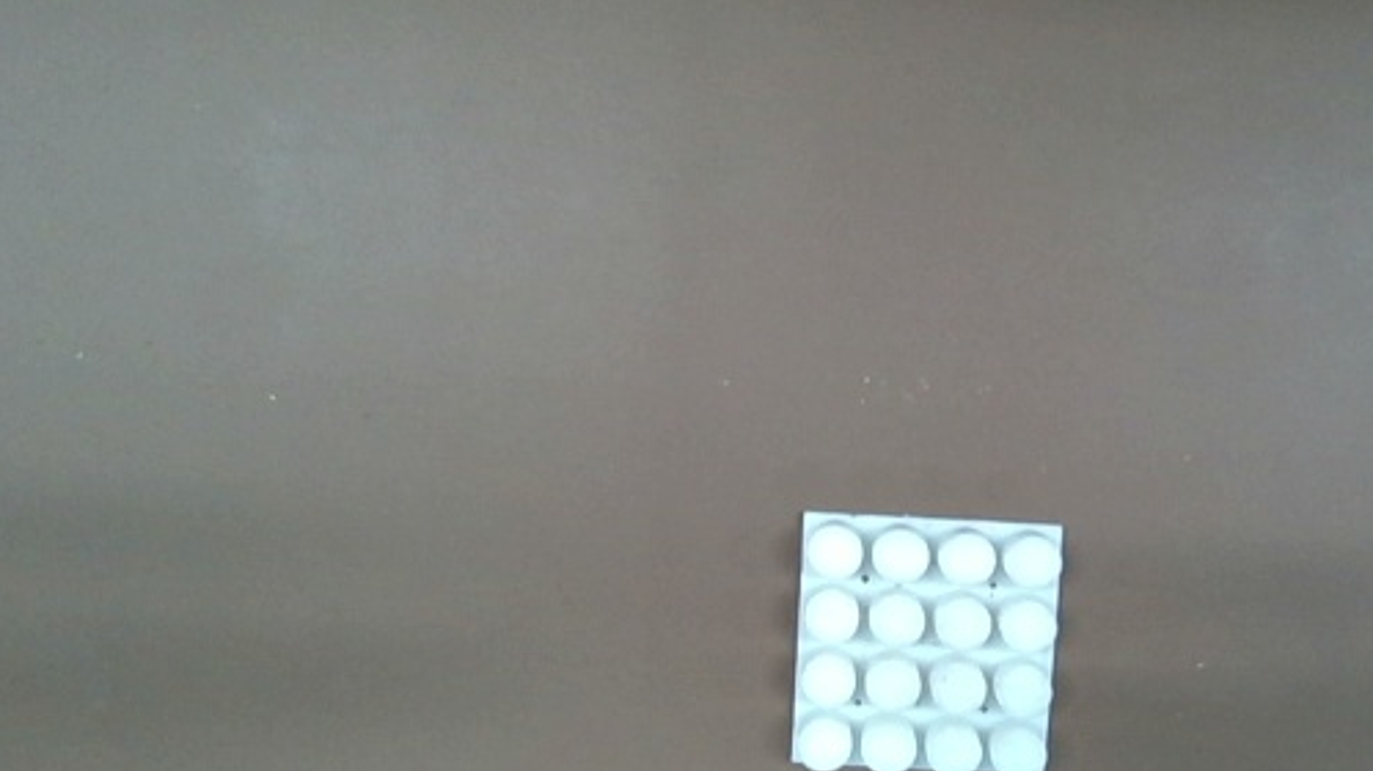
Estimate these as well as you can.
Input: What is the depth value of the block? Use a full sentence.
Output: The depth of the block is 523 millimeters.
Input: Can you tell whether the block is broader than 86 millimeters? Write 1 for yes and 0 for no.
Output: 1
